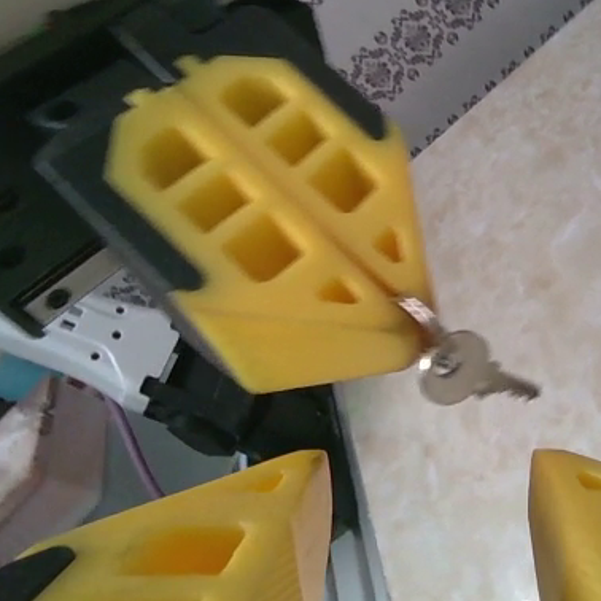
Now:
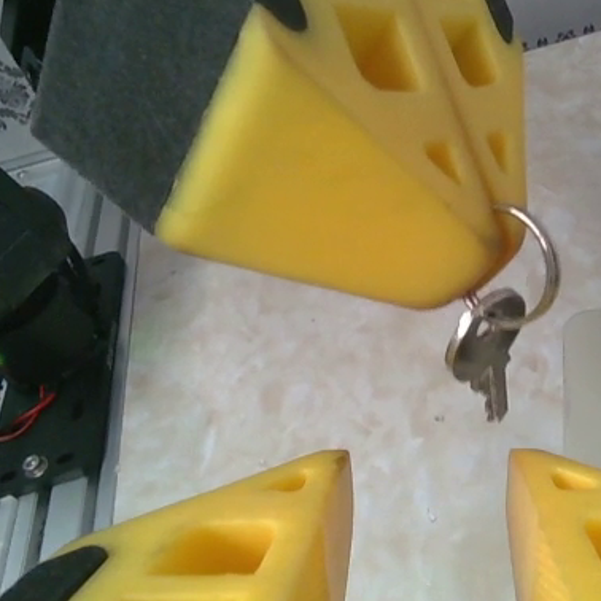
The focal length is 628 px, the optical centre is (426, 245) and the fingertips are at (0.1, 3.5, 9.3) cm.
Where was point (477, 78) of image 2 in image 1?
[362, 193]
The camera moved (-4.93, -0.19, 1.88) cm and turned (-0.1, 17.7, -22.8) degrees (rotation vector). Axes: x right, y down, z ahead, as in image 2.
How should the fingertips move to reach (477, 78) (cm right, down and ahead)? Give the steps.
In image 1: (362, 193)
Lens distortion: small
Without the rotation = (362, 193) rotated by (0.1, -17.7, 22.8) degrees = (187, 125)
Parallax in x = 187 - 477 = -290 px
Pixels from centre = 187 - 426 = -239 px
Depth = (focal length * move right - pixels from centre * move ahead) / parallax = (628 * (-4.93) - (-239) * 1.88) / (-290) = (-3096.04 - (-449.32)) / (-290) = -2646.72 / (-290) = 9.1 cm
Right of the camera = (x - centre x) * depth / focal length = (477 - 426) * 9.1 / 628 = 0.7 cm
Down from the camera = (y - centre y) * depth / focal length = (78 - 245) * 9.1 / 628 = -2.4 cm
From the fingertips = (right, down, depth) - fingertips = (0.7, -2.4, 9.1) - (0.1, 3.5, 9.3) = (0.6, -5.9, -0.2) cm
Between the fingers? no
